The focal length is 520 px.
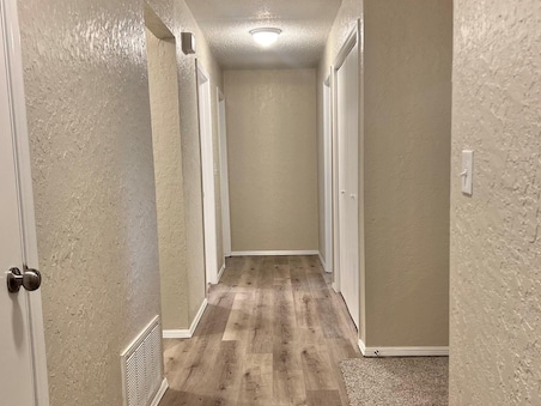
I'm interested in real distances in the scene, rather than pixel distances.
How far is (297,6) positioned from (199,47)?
920 millimetres

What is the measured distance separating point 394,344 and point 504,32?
2.23m

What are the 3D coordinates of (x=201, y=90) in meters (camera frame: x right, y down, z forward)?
(-0.61, -1.00, 4.70)

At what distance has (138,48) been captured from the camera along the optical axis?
2317 mm

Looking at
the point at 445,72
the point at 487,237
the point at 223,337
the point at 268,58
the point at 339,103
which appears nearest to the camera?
the point at 487,237

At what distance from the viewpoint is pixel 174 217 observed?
3318 mm

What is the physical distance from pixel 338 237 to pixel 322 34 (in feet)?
5.86

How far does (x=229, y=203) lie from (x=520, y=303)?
17.8 ft

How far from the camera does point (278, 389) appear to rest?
2.59 m

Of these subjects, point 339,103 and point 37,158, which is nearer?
point 37,158

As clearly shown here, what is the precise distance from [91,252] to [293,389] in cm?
139

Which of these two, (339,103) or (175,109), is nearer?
(175,109)

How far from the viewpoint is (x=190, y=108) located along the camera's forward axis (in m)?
3.66

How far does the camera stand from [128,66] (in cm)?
216

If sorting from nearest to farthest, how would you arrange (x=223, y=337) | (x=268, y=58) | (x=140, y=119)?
(x=140, y=119) < (x=223, y=337) < (x=268, y=58)

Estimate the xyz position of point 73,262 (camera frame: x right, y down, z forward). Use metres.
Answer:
(-0.58, 0.18, 1.53)

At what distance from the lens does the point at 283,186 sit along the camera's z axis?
634 centimetres

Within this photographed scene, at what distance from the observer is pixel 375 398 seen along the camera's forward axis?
2.45m

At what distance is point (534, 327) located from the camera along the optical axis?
3.16ft

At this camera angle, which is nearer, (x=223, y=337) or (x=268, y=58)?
(x=223, y=337)

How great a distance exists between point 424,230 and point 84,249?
195cm

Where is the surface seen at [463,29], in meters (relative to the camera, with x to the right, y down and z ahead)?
(0.50, -0.45, 1.37)

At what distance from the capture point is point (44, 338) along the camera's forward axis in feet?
4.34
